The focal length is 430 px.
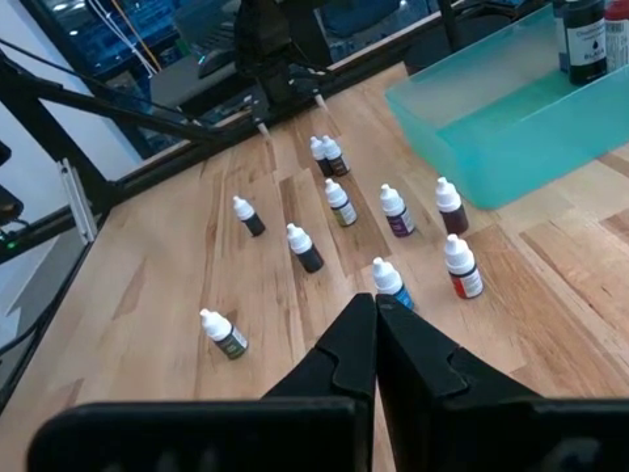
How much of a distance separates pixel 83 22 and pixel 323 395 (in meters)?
4.004

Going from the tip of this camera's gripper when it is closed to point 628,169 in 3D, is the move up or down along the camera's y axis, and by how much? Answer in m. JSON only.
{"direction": "up", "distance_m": 0.069}

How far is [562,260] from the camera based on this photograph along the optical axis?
0.891 feet

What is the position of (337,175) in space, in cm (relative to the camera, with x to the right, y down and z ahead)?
(2.7, -7.0, 49.2)

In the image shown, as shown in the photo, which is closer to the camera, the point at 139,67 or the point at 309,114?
the point at 309,114

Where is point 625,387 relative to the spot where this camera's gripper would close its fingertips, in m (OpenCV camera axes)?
(0.138, 0.056, 0.092)

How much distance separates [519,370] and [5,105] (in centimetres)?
76.3

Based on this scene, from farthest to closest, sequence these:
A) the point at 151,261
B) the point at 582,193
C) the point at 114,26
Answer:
the point at 114,26
the point at 151,261
the point at 582,193

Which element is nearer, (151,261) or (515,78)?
(515,78)

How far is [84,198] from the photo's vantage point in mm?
737

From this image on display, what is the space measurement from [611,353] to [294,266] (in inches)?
10.10

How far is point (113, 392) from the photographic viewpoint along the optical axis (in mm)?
375

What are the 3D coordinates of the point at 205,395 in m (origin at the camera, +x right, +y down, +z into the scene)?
(-0.082, 0.121, 0.325)

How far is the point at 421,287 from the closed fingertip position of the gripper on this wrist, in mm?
211

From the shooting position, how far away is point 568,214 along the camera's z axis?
29.9 centimetres

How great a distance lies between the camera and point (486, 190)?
320 mm

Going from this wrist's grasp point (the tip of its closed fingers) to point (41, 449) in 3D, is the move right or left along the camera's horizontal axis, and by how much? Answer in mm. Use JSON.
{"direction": "left", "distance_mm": 40}

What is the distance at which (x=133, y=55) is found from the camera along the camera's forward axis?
3450 mm

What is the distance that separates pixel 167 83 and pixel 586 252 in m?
1.141

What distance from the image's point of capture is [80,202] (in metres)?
0.715

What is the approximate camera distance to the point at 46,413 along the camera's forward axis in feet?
1.293

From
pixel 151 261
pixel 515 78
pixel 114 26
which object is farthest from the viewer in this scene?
pixel 114 26

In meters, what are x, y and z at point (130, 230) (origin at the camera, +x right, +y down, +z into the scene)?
(-0.278, -0.009, 0.657)

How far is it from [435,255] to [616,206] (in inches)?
5.09

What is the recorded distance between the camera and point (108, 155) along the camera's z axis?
8.694 feet

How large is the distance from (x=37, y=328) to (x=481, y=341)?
526 millimetres

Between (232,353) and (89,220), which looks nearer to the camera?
(232,353)
